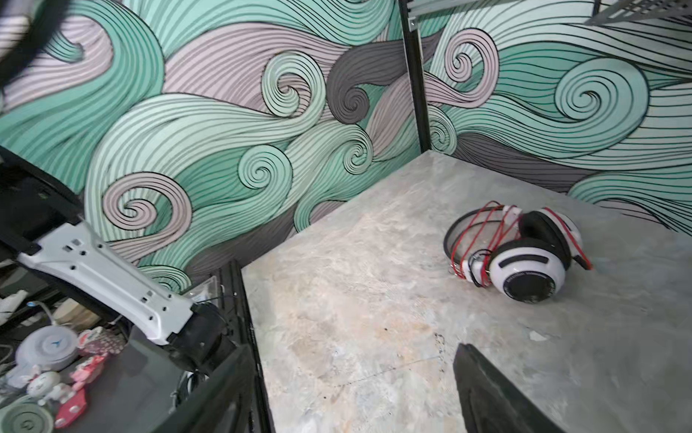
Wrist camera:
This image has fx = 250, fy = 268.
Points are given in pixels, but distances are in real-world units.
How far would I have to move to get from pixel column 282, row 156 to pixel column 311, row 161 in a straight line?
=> Going straight from pixel column 282, row 156 to pixel column 311, row 161 covers 8.8 cm.
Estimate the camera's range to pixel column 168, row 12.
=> From the lens, pixel column 168, row 12 is about 50.2 cm away.
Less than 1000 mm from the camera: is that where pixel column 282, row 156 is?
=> Yes
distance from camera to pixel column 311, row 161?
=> The depth of pixel column 311, row 161 is 75.6 cm.
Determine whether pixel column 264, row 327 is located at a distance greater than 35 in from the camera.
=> No
